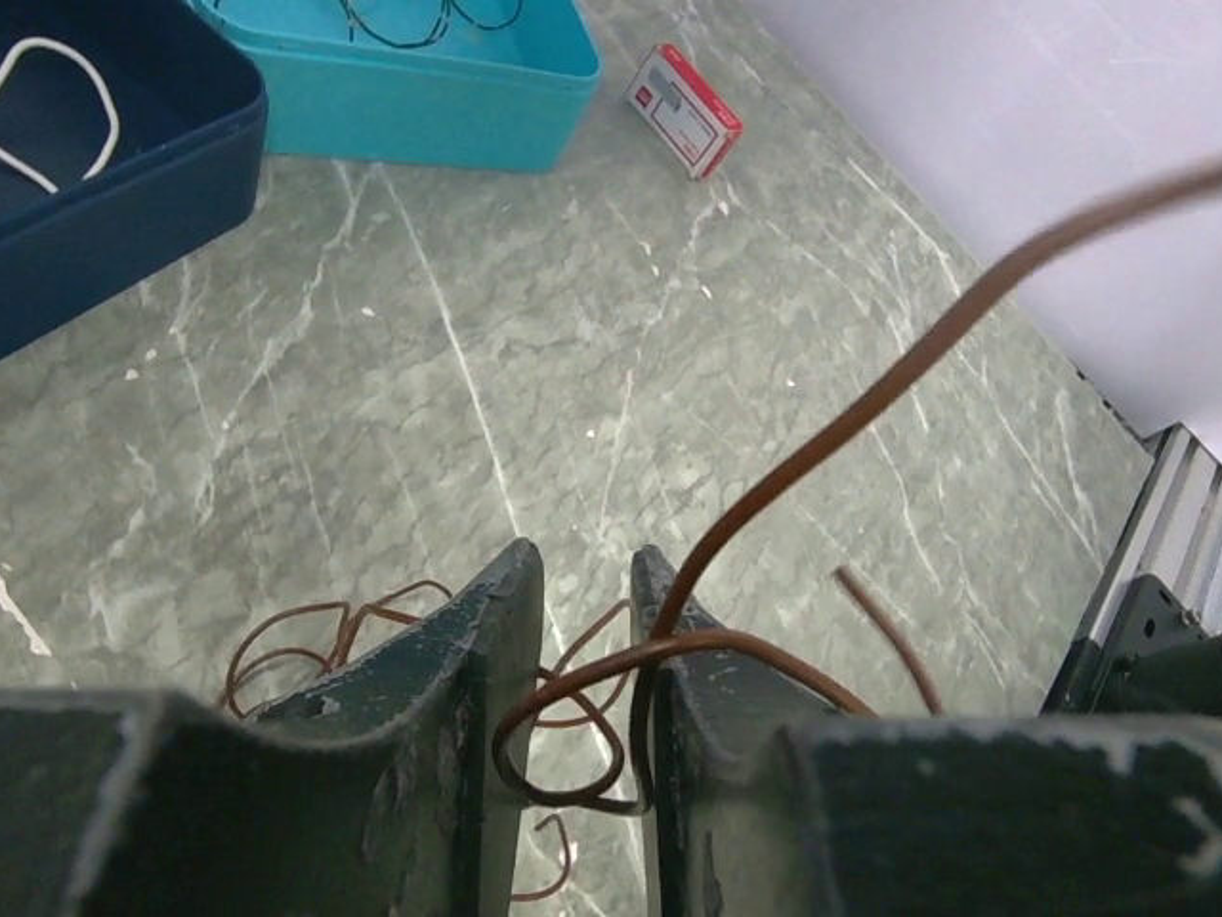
The small red box @ (673, 96) is placed, relative to the teal tray @ (470, 104), to the right in this shot.
Camera depth of the navy tray @ (21, 256) relative to the teal tray @ (470, 104): closer.
The side of the image the navy tray @ (21, 256) must move toward to reach the small red box @ (673, 96) is the right.
the depth move for the navy tray @ (21, 256) to reach the small red box @ (673, 96), relative to the camera, is farther
